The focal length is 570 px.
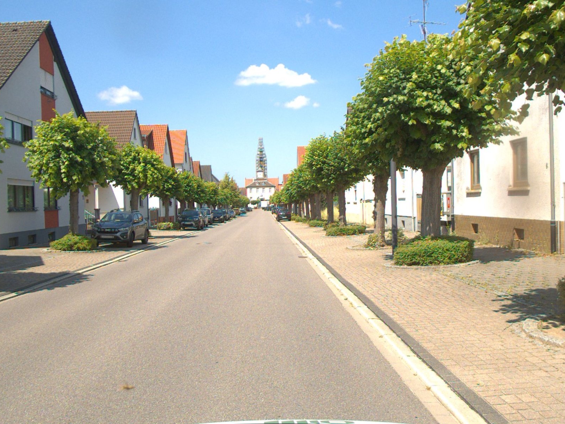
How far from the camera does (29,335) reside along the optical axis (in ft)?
23.9

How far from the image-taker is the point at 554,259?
41.9 ft

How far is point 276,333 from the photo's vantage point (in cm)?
718

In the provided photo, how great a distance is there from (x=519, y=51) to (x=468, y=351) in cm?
291

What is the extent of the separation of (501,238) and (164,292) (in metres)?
11.7

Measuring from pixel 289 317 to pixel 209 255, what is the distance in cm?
1058

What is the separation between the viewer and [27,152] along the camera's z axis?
22043mm

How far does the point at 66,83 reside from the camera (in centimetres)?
3145

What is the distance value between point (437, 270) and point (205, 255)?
27.8 feet

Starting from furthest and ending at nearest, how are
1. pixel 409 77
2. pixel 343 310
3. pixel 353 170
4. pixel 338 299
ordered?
1. pixel 353 170
2. pixel 409 77
3. pixel 338 299
4. pixel 343 310

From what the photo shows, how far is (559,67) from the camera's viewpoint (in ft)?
18.6

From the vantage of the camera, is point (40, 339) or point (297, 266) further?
point (297, 266)

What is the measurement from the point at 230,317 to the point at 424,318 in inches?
105

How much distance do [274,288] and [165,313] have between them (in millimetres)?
2888

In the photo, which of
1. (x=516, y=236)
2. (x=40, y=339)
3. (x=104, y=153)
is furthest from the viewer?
(x=104, y=153)

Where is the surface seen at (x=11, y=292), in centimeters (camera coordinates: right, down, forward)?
(-549, 155, 1152)

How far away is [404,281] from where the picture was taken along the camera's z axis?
36.9ft

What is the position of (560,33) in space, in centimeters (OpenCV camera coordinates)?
(261, -159, 536)

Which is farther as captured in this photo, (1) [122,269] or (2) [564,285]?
(1) [122,269]

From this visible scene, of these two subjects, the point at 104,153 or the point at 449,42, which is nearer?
the point at 449,42

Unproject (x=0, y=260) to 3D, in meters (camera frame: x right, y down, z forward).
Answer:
(-8.93, 1.48, 18.02)

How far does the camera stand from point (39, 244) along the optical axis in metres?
25.1

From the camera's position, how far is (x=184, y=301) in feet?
31.1
